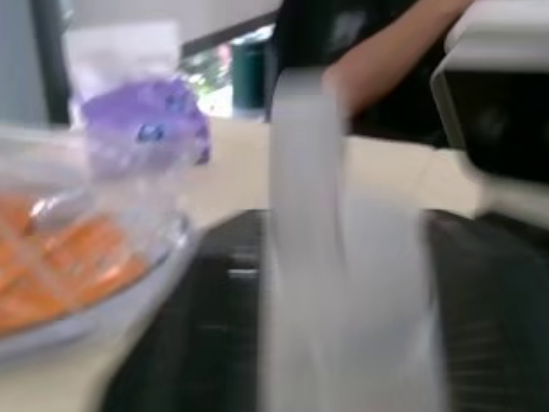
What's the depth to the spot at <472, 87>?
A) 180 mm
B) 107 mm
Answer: A)
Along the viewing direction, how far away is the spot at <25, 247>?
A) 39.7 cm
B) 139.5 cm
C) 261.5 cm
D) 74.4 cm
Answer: A)
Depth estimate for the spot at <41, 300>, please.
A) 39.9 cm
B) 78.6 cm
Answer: A)
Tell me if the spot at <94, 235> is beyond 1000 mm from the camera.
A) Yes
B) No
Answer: B)
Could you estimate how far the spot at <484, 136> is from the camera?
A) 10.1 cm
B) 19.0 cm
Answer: B)
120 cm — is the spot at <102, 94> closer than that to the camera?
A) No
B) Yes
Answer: B)
